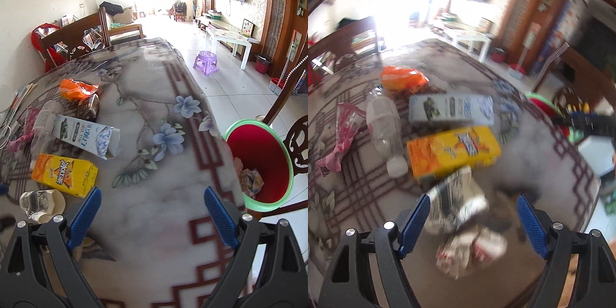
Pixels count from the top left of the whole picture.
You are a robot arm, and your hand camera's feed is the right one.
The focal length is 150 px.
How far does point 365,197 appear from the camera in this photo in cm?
18.7

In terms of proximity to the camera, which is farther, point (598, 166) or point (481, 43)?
point (481, 43)

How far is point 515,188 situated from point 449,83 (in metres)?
0.295

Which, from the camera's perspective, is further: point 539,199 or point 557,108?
point 557,108

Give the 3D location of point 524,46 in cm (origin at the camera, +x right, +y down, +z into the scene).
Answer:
(94.5, -176.1, 171.2)

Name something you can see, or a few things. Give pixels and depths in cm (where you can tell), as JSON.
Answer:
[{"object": "orange bag", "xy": [403, 78], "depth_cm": 25.4}, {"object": "blue-white carton", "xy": [450, 109], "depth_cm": 24.0}, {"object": "crumpled silvery paper cup", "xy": [457, 202], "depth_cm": 18.5}, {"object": "yellow box", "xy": [452, 149], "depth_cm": 20.6}, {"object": "pink wrapper", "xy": [343, 132]}, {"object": "clear bottle", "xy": [384, 123]}]

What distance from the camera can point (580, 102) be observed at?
471 mm

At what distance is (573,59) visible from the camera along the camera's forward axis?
0.399 meters

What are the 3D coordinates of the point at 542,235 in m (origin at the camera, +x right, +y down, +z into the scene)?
(0.045, 0.046, 0.063)

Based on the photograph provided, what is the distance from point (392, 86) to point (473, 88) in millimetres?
199

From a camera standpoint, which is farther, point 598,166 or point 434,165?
point 598,166

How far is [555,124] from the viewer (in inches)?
6.82

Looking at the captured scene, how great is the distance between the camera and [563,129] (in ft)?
1.668

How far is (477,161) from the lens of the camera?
20.7 cm

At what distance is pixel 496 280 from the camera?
15.0cm

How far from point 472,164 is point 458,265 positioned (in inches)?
5.40

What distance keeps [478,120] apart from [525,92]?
1.867 m

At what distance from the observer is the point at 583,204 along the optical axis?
0.223 meters
